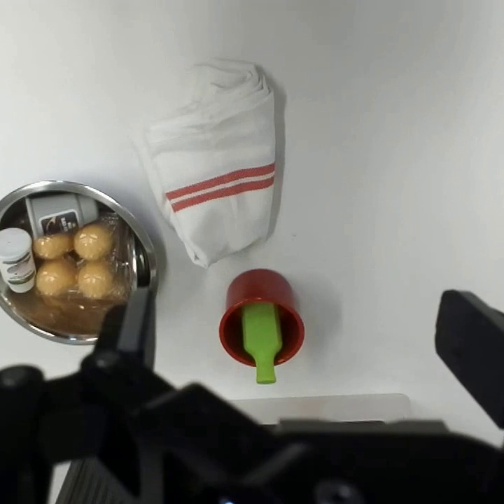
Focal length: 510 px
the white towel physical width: 0.142 metres
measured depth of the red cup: 0.579 metres
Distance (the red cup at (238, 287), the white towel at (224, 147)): 0.158 metres
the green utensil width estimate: 0.041 metres
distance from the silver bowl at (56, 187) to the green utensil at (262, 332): 0.261 metres
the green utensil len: 0.087 metres
